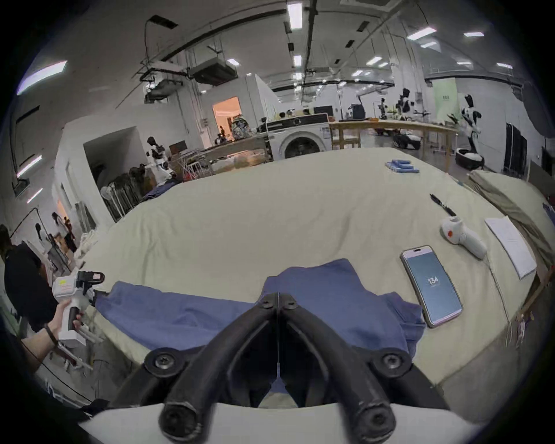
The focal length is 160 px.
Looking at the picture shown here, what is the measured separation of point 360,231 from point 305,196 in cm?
23.5

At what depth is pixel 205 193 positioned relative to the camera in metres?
0.794

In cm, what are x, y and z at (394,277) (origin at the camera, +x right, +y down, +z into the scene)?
(19.8, 9.3, 22.2)

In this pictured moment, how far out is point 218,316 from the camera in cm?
23.3

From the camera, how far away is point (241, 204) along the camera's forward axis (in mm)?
578

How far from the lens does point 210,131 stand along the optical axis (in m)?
5.716

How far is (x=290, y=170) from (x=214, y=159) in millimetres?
1343

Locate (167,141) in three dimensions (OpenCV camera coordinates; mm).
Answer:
(-3840, -2817, 4457)

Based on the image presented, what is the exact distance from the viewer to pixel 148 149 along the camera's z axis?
3758 millimetres

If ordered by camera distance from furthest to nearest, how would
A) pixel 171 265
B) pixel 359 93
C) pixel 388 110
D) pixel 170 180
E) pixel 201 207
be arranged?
pixel 359 93 > pixel 388 110 > pixel 170 180 > pixel 201 207 > pixel 171 265

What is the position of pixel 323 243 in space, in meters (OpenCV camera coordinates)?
(0.096, 0.044, 0.334)

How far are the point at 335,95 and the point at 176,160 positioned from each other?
24.261 ft

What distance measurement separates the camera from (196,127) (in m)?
5.071

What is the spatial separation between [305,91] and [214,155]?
7.348m

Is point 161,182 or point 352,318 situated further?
point 161,182

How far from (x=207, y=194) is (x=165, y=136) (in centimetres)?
579.6

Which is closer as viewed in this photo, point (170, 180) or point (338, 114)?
point (170, 180)

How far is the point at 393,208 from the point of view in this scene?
366 millimetres

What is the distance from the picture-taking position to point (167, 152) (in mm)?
4462

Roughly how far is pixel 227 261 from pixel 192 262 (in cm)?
10.3

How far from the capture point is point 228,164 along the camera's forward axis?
7.021 feet

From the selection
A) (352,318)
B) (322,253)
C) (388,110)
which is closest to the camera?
(352,318)
